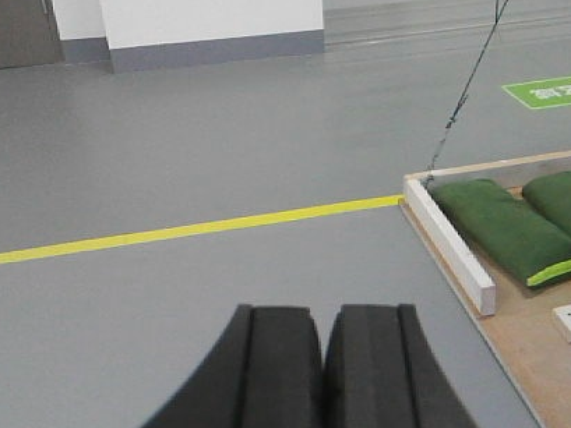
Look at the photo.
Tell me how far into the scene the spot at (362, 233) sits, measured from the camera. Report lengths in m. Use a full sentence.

In camera coordinates, the spot at (362, 233) has a depth of 1.79 meters.

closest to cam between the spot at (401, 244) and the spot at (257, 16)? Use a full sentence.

Of the spot at (401, 244) and the spot at (257, 16), the one in front from the camera's view is the spot at (401, 244).

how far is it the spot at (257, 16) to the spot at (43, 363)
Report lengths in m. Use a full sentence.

Measured point to point, the spot at (257, 16) and the spot at (43, 363) are 1.97 meters apart.

